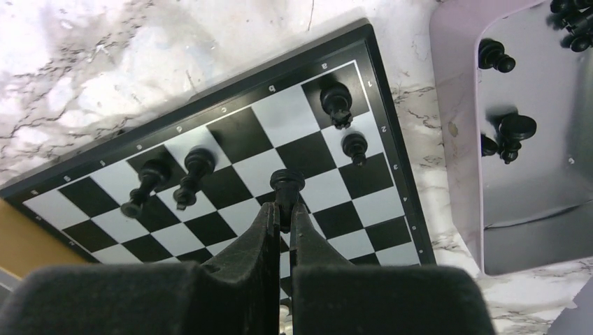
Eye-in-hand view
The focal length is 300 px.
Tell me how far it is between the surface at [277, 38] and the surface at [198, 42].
1.8 inches
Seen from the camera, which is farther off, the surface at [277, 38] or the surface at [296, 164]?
the surface at [296, 164]
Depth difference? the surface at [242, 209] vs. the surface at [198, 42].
2.1 inches
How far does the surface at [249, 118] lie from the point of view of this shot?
7.2 inches
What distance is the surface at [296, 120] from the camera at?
7.2 inches
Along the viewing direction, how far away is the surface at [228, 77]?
7.3 inches
